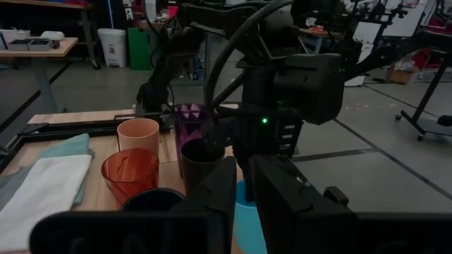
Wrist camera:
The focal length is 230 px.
Within 49 mm, is the end effector aimed at the purple cup located at <195, 113>?
(A) No
(B) Yes
A
What's the distance between the gripper's fingertips and the black cup located at <157, 200>?
(A) 37 mm
(B) 298 mm
(C) 74 mm
(D) 148 mm
B
From the fingertips, how far forward (along the gripper axis) is the purple cup located at <195, 113>?
(A) 379 mm
(B) 237 mm
A
